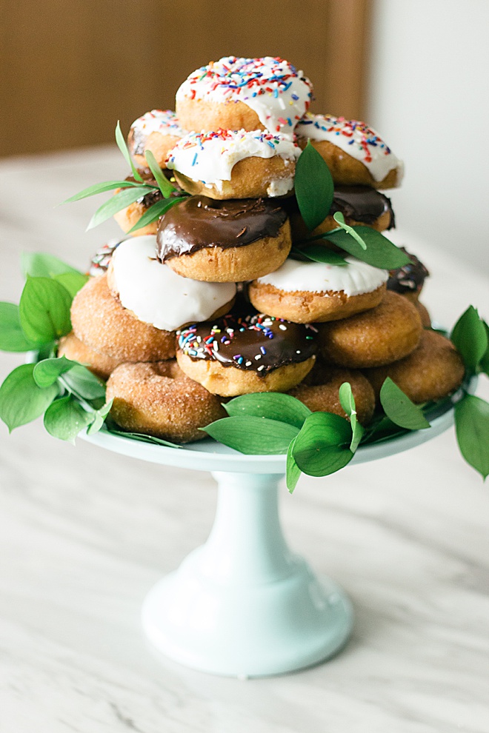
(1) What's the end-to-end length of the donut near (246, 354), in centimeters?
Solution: It's about 7.7 centimeters long.
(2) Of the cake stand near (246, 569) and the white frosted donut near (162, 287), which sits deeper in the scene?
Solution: The cake stand sits farther back.
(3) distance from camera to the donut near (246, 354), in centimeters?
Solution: Somewhere near 74.2 centimeters.
